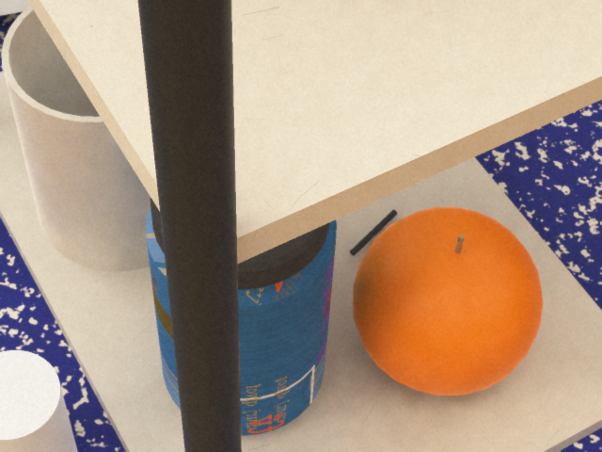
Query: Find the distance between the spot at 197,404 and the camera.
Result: The spot at 197,404 sits about 33.0 centimeters away.
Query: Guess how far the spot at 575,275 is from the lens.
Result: 61.6 centimeters.
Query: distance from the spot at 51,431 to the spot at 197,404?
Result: ~17.6 centimeters
